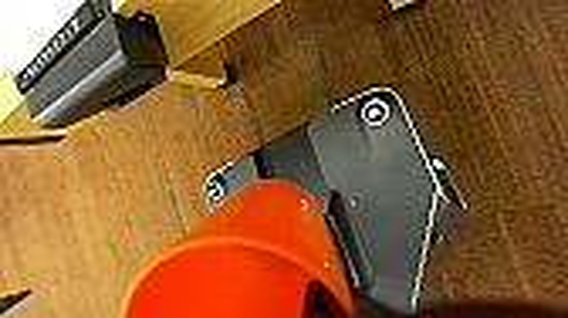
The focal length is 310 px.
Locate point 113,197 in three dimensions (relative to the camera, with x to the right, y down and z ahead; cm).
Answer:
(-102.6, 23.6, 184.1)

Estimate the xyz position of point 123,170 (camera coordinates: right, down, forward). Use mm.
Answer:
(-910, 68, 1737)

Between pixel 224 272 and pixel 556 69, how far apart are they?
0.908 meters

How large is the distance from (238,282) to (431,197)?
1.783 feet

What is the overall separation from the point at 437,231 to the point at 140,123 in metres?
1.472

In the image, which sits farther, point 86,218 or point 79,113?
point 86,218

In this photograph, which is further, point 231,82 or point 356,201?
point 231,82

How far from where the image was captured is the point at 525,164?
75.7 centimetres

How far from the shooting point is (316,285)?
0.117 metres

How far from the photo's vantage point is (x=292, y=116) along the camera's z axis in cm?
109.3

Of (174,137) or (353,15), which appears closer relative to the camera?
(353,15)

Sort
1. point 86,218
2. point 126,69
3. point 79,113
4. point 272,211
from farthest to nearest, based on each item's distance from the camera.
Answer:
point 86,218, point 79,113, point 126,69, point 272,211

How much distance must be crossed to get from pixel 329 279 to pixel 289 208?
5.3 centimetres

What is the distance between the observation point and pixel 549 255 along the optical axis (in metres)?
0.747

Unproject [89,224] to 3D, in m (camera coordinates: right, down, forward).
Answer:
(-1.296, 0.443, 2.040)

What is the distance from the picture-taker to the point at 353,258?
666 mm

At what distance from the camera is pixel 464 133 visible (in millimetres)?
813

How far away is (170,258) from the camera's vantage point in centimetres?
12.4

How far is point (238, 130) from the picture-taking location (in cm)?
123.7

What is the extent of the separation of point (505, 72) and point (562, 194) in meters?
0.323

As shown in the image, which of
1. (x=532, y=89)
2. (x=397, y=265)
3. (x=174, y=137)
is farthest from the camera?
(x=174, y=137)

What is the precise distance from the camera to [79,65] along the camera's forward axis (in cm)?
34.1

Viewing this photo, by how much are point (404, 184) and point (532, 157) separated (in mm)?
391
